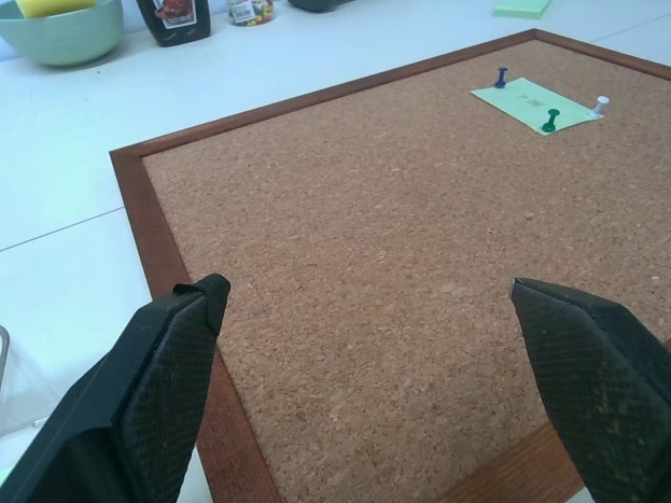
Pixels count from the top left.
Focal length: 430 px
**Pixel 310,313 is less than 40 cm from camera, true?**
Yep

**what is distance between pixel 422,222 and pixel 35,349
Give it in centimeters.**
18.6 cm

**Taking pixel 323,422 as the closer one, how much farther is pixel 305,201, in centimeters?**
9.1 cm

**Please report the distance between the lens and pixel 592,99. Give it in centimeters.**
29.4 cm

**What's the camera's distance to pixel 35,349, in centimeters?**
18.3 cm

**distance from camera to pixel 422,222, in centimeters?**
21.0 cm

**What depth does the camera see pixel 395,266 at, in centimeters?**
18.9 cm

